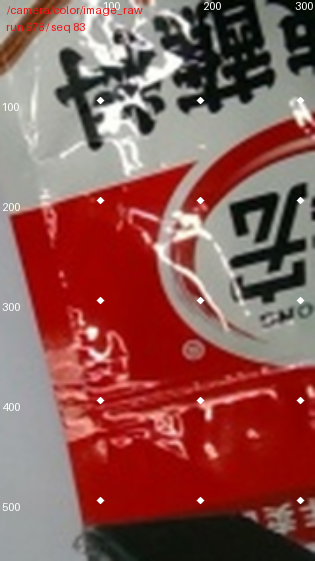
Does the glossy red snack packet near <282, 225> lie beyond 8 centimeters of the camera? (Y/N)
Y
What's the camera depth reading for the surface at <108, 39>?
about 17.7 centimeters
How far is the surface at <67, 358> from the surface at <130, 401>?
about 2.1 centimeters
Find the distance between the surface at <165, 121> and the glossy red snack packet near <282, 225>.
about 4.1 centimeters
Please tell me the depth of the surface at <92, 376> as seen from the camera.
about 18.7 centimeters
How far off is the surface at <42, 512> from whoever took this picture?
about 20.4 centimeters
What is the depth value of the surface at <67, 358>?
about 18.7 centimeters
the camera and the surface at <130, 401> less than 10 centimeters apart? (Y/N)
N
